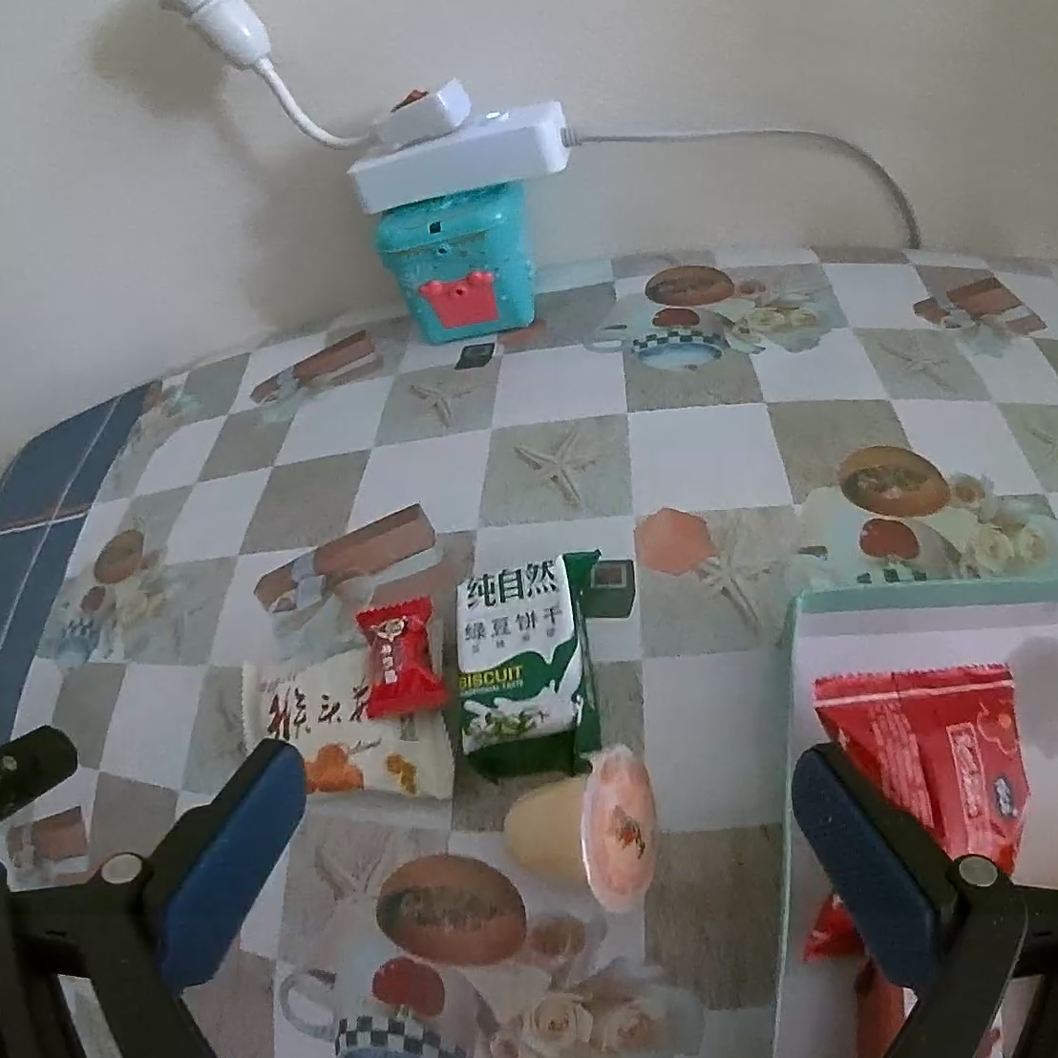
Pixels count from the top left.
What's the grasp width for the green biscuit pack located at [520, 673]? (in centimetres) 4.4 cm
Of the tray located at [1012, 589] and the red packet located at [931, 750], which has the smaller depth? The red packet
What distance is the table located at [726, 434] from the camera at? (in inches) 9.9 in
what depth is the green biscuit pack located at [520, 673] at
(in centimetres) 18.6 cm
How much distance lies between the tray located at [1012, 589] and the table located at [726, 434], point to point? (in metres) 0.142 m
